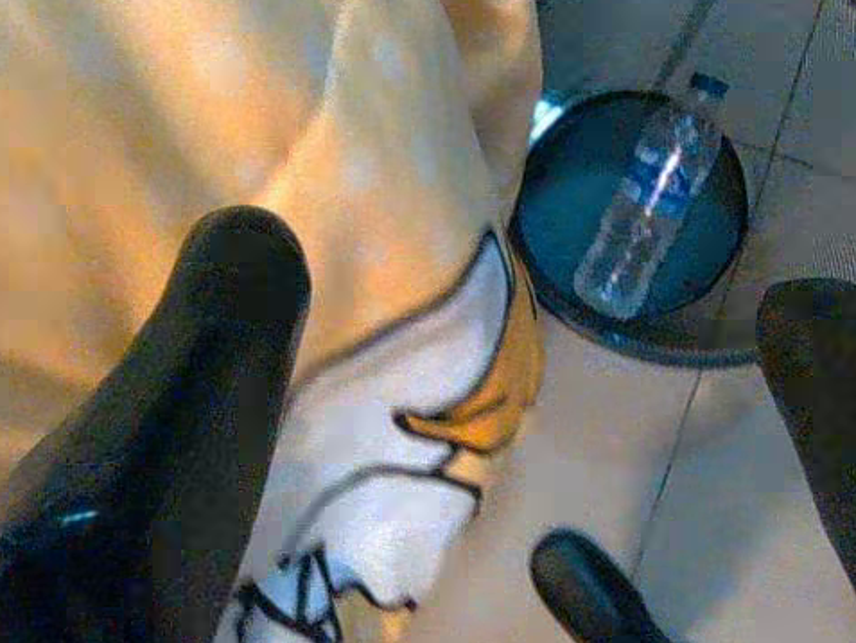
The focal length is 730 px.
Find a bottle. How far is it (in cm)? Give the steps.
Location: (677, 148)
Endpoints: (597, 309), (713, 77)
Apparent span = sqrt((713 - 597)**2 + (309 - 77)**2) = 259 px
Actual span ~ 20.1 cm
Distance = focal length * actual span / apparent span = 730 * 20.1 / 259 = 56.7 cm
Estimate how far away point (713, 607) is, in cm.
61.8
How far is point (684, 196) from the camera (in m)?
0.569
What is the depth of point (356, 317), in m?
0.188
